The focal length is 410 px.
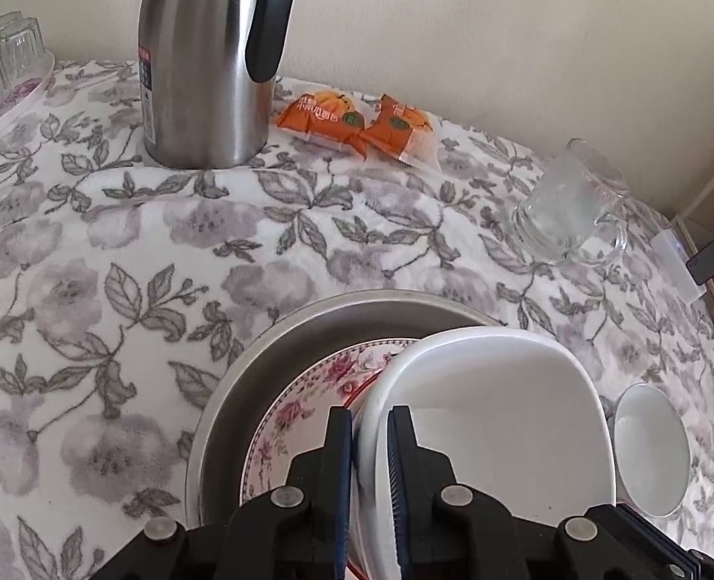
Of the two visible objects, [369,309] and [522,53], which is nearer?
[369,309]

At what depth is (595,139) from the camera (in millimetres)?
537

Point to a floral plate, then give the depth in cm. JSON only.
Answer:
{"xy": [301, 429], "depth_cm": 21.0}

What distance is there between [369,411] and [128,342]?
0.210 m

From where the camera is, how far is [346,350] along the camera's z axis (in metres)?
0.218

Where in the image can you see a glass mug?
[572, 210]

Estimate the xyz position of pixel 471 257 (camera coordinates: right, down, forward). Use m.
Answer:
(0.107, -0.031, 0.367)

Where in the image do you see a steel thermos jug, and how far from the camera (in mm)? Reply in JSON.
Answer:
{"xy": [214, 25], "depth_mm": 242}

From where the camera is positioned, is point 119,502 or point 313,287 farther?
point 313,287

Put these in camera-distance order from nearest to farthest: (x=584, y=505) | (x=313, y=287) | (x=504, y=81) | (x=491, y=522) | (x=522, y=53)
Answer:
(x=491, y=522) → (x=584, y=505) → (x=313, y=287) → (x=522, y=53) → (x=504, y=81)

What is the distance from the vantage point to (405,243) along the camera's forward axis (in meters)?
0.356

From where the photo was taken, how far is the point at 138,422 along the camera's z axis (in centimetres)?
21.9

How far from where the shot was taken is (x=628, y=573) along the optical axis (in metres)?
0.047

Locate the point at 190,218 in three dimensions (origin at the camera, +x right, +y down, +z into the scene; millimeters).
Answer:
(-135, -59, 307)

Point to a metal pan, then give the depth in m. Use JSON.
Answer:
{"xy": [248, 383], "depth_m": 0.195}

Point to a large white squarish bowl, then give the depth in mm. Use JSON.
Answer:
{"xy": [499, 442], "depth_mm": 170}

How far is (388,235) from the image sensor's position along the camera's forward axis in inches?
14.00

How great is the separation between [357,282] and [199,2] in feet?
0.830

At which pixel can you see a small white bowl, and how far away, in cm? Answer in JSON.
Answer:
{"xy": [648, 455], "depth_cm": 26.9}

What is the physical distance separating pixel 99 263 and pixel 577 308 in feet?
1.431

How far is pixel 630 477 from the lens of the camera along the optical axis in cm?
26.4

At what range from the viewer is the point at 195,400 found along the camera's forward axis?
237 mm

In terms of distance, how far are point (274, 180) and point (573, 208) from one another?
0.276m
